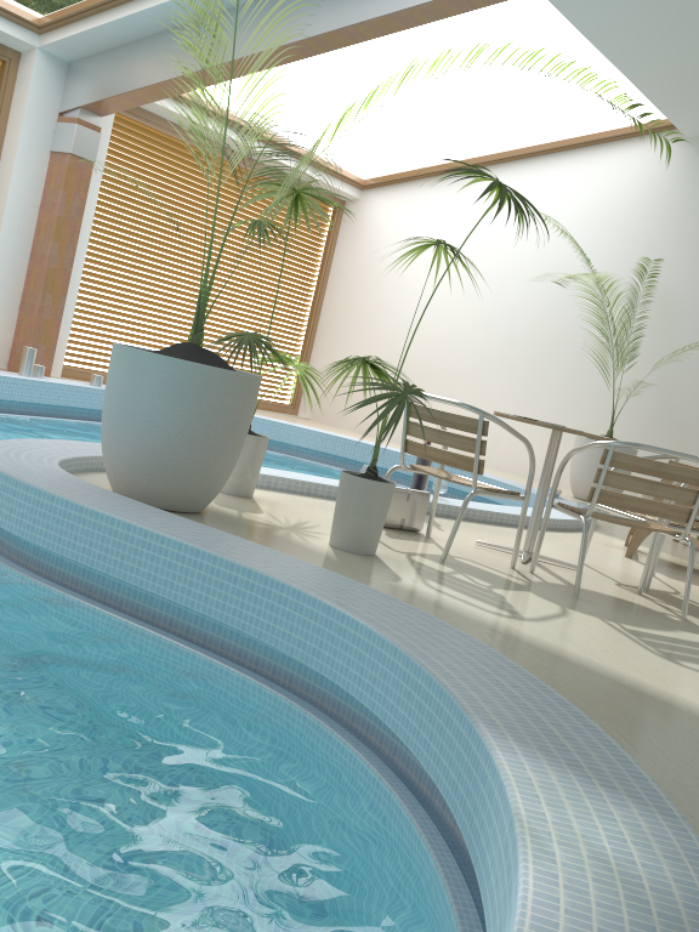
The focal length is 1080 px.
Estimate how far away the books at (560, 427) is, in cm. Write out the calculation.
Endpoints: (532, 422), (582, 432)
Actual size ~ 27.1 cm
Size in the image = sqrt((582 - 532)**2 + (432 - 422)**2) = 51 px
Distance = focal length * actual size / size in the image = 1080 * 27.1 / 51 = 573.9 cm
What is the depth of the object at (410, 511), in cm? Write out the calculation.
Endpoints: (410, 488), (403, 529)
Actual size ~ 22.0 cm
Size in the image = sqrt((410 - 403)**2 + (529 - 488)**2) = 42 px
Distance = focal length * actual size / size in the image = 1080 * 22.0 / 42 = 565.7 cm
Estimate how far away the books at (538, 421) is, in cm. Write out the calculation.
Endpoints: (510, 416), (565, 428)
Actual size ~ 29.9 cm
Size in the image = sqrt((565 - 510)**2 + (428 - 416)**2) = 56 px
Distance = focal length * actual size / size in the image = 1080 * 29.9 / 56 = 576.6 cm
